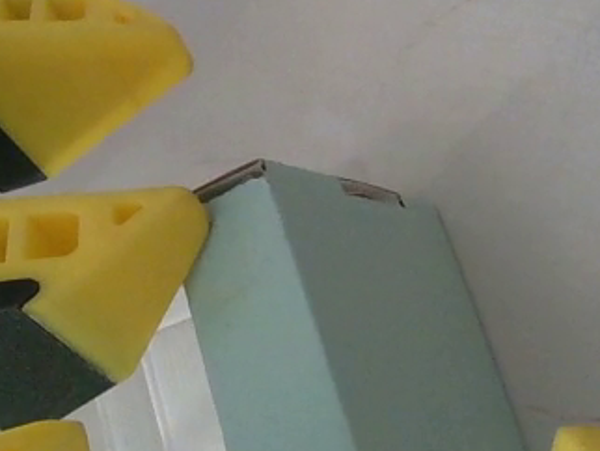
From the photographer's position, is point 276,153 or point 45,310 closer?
point 45,310

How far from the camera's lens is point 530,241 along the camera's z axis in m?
0.254

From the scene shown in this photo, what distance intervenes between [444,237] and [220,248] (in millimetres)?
128

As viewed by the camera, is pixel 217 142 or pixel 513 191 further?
pixel 217 142

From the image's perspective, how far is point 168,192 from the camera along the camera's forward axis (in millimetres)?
148

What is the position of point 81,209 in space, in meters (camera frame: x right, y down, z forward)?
(-0.042, -0.003, 0.142)

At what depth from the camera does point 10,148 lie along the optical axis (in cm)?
20.3

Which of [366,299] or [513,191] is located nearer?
[366,299]

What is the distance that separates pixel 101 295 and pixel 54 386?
26mm

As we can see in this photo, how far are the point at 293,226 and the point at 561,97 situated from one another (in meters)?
0.139

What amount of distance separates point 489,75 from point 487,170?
35mm

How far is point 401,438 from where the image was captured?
162 millimetres

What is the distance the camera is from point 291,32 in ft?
1.004

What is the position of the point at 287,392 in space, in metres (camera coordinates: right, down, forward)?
(-0.002, 0.034, 0.149)

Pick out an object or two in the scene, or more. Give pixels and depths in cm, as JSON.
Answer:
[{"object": "green wall", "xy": [369, 401], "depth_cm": 15.5}]

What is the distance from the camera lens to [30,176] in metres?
0.212

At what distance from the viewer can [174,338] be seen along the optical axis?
13.24 inches

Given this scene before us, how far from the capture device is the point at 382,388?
0.163 metres
